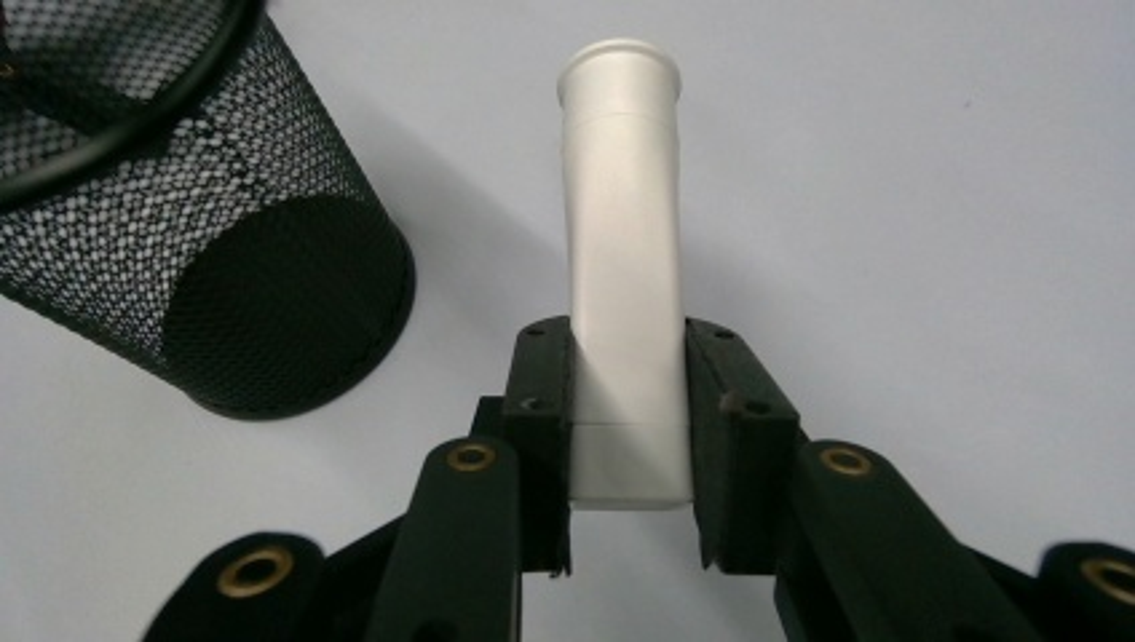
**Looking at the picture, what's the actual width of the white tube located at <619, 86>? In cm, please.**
2.0 cm

